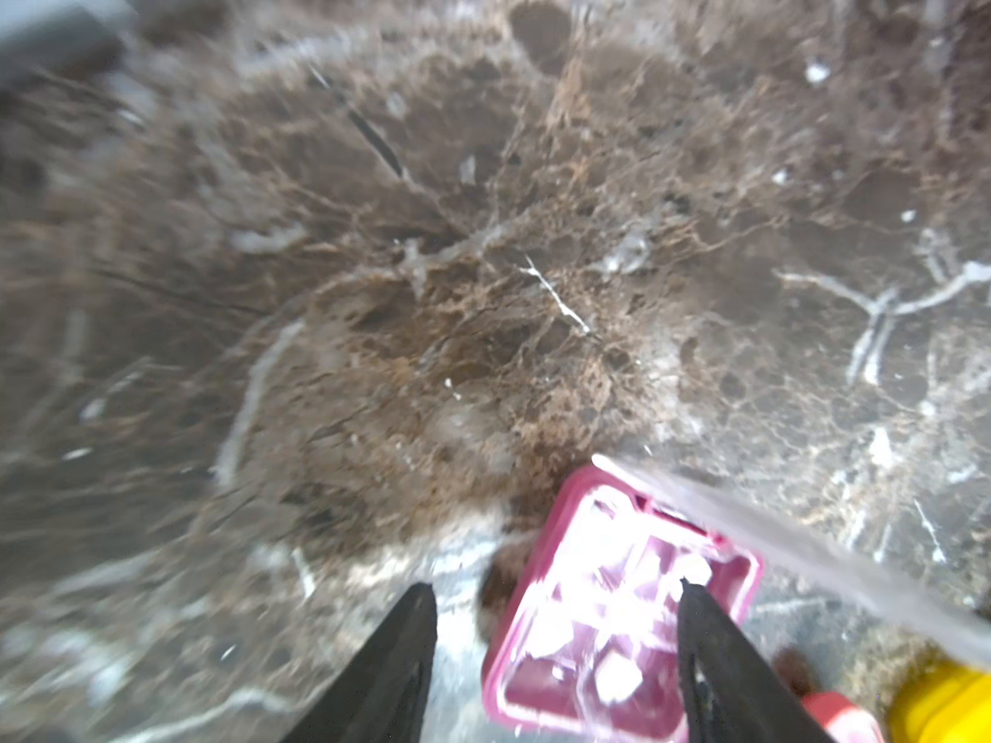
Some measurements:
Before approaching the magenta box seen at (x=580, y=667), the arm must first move 0.7 centimetres right and 4.2 centimetres down.
